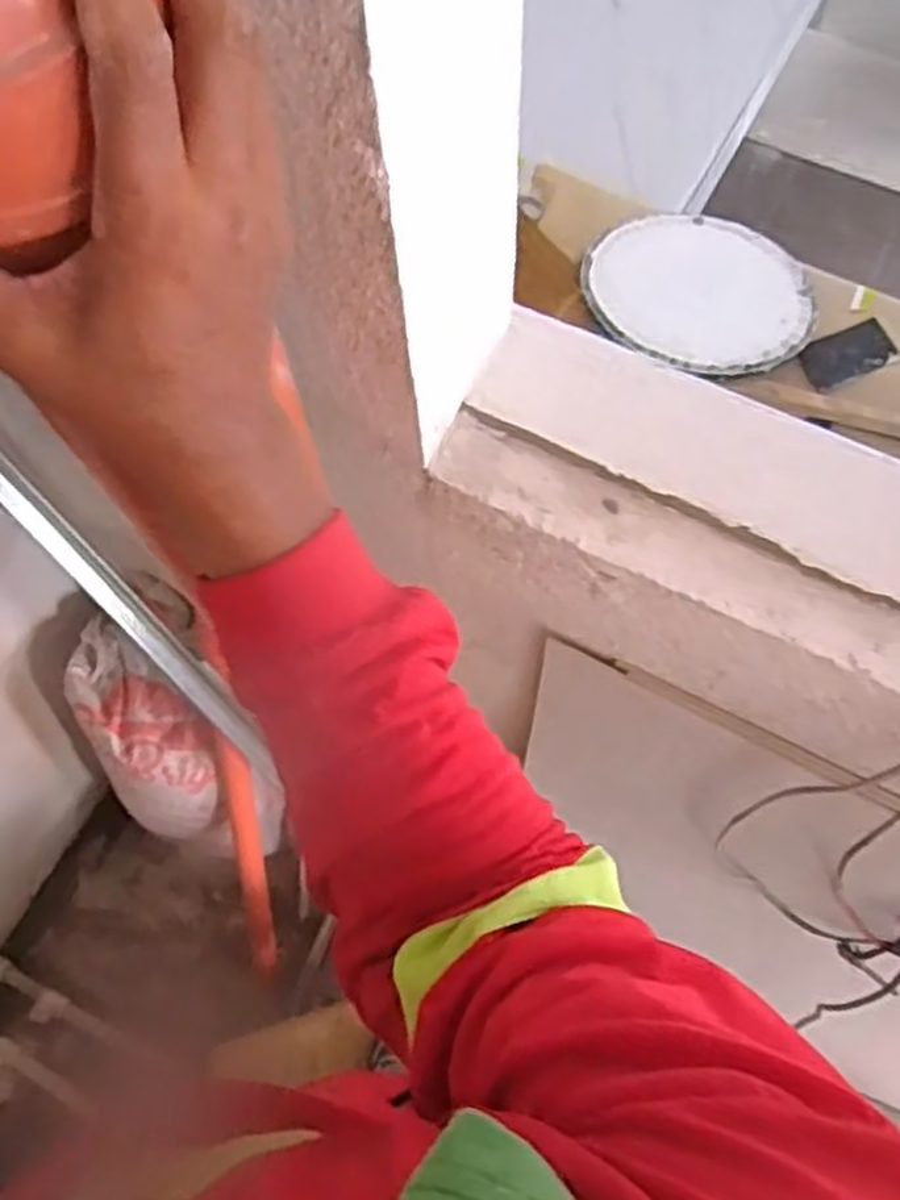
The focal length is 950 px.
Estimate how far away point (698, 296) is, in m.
1.195
